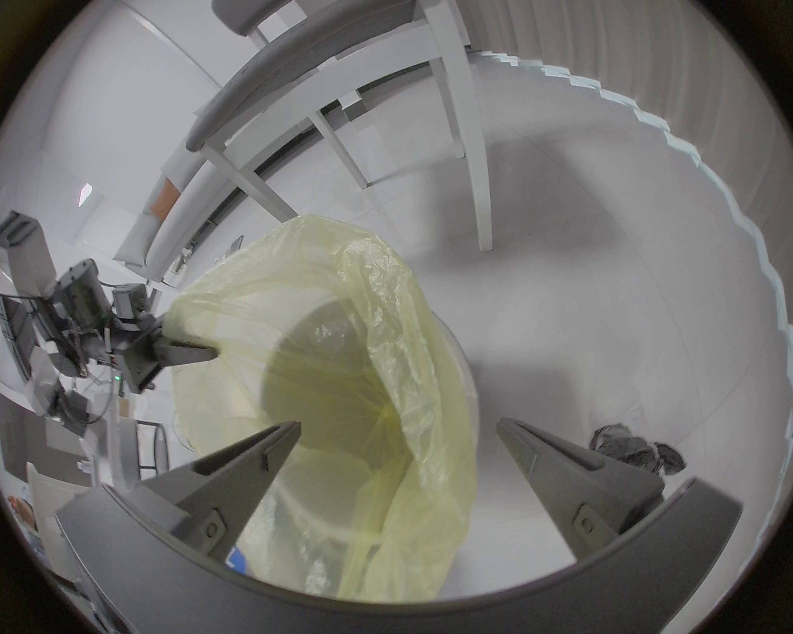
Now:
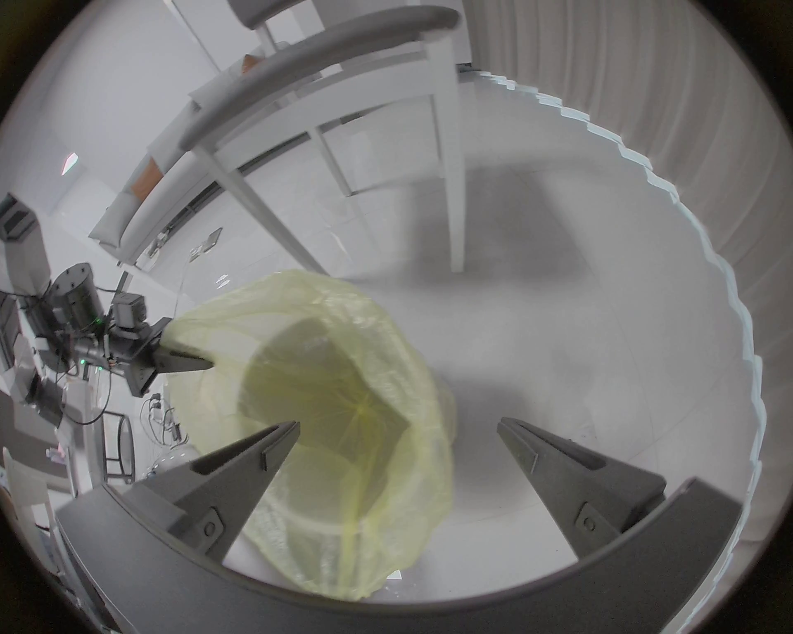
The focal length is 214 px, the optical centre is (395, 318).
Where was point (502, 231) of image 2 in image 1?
[528, 204]
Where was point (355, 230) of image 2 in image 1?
[375, 220]
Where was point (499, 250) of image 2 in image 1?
[528, 224]
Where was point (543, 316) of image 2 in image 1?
[582, 290]
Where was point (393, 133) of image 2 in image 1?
[402, 122]
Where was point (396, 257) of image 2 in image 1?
[420, 241]
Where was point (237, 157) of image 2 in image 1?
[246, 152]
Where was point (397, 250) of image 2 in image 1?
[420, 235]
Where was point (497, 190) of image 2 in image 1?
[517, 164]
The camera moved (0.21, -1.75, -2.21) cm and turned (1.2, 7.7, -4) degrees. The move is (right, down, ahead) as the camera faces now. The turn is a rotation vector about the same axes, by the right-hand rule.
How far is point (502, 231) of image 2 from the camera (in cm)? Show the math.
Match in image 1: (528, 204)
Lens distortion: too large to triangulate
Estimated depth ~ 47.4 cm
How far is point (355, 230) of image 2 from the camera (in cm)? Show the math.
Match in image 1: (375, 220)
Lens distortion: small
With the camera's turn undone = (375, 220) rotated by (-1.2, -7.7, 4) degrees = (353, 221)
Disparity in y = 221 - 230 = -9 px, too small to triangulate
Estimated depth ~ 60.1 cm
